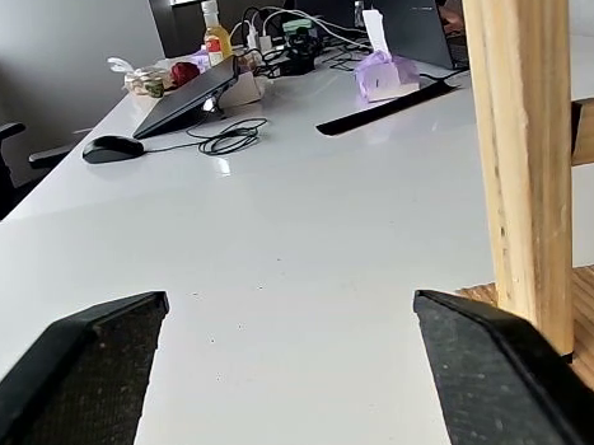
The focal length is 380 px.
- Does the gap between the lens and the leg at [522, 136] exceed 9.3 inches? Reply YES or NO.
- NO
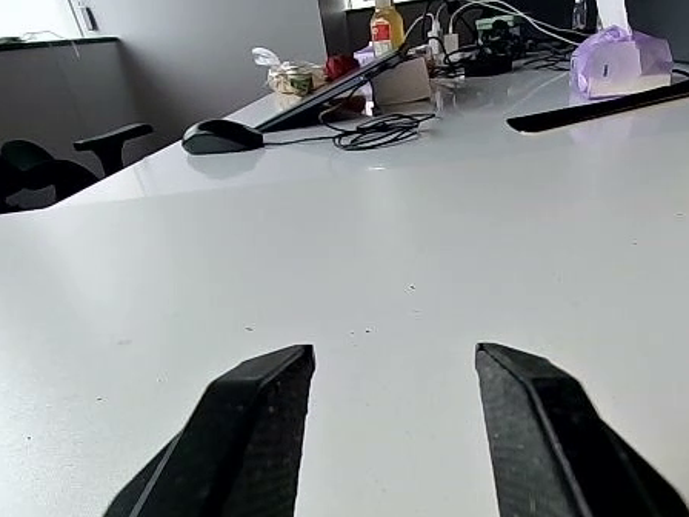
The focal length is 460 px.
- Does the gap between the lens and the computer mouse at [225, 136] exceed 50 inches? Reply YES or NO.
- NO
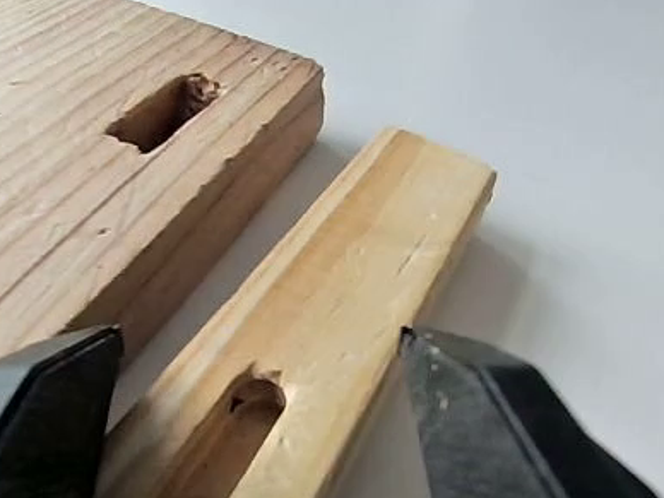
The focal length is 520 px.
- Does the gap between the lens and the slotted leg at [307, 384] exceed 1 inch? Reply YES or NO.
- YES
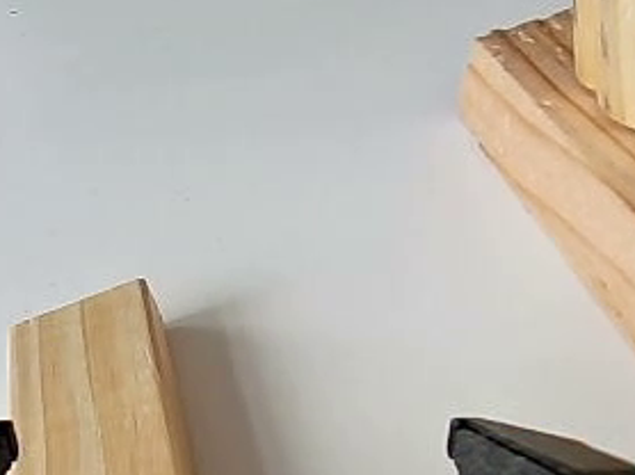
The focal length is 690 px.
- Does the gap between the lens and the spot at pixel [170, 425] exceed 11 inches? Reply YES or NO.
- NO
